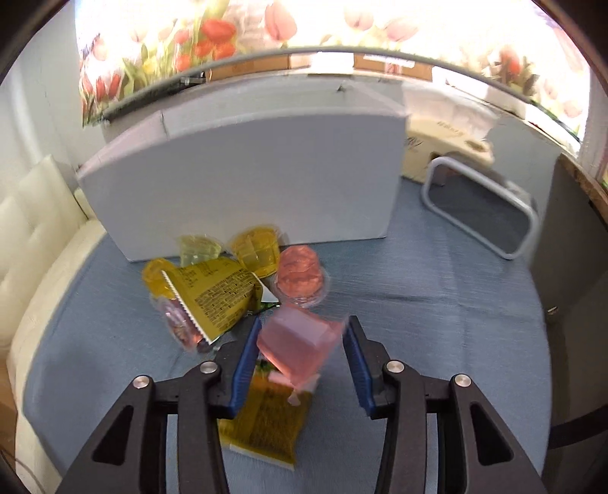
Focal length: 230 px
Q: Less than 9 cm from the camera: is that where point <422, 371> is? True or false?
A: false
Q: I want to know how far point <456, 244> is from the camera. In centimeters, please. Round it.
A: 20 cm
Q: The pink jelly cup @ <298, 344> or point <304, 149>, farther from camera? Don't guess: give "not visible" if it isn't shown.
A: point <304, 149>
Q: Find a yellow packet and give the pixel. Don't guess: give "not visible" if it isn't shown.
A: <268, 426>
